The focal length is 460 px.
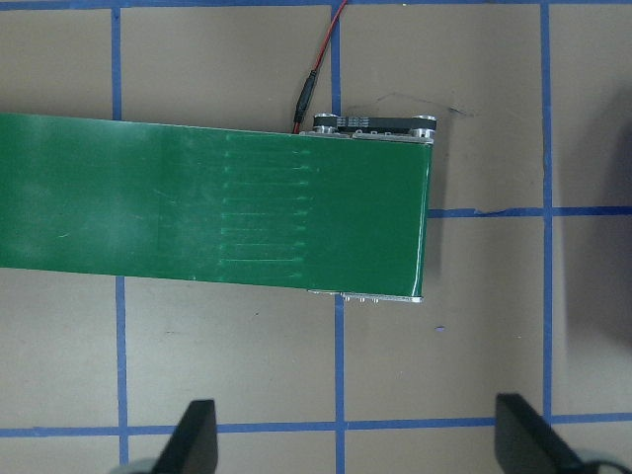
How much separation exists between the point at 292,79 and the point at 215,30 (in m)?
0.100

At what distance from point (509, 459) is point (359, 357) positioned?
15.29 inches

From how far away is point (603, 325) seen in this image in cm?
52.0

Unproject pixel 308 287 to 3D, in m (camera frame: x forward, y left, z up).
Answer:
(0.442, 0.013, -0.052)

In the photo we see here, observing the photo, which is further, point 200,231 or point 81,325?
point 81,325

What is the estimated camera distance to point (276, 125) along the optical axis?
50.8 centimetres

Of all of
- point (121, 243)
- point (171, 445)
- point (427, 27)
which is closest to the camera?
point (171, 445)

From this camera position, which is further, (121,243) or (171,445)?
(121,243)

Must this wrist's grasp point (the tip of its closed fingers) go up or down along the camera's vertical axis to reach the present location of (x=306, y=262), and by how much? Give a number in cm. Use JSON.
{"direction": "up", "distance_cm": 3.3}

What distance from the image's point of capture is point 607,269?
0.518 metres

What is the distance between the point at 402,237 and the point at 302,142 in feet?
0.438

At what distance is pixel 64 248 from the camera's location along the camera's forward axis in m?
0.440

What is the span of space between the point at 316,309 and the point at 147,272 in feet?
0.604

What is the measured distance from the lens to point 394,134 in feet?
1.470

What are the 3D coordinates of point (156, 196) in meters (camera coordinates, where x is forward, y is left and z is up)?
(0.442, 0.160, 0.037)

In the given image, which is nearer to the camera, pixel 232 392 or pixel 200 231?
pixel 200 231

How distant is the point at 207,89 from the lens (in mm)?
506

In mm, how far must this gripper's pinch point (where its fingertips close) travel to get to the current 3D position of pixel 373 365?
371

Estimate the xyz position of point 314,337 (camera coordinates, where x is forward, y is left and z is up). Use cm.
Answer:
(51.4, 0.8, -11.6)

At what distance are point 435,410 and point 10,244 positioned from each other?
0.478 meters

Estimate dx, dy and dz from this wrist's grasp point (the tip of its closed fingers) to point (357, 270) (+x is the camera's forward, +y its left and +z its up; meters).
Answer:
(0.282, -0.024, 0.025)

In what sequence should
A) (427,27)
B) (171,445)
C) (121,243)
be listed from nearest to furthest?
(171,445) → (121,243) → (427,27)

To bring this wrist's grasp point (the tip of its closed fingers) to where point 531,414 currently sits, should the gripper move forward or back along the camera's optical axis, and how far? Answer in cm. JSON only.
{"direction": "back", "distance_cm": 3.1}

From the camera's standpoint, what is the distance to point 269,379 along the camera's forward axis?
515 mm

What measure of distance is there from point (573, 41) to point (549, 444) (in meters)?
0.530

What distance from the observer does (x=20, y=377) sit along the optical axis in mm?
510

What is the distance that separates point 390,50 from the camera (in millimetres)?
507
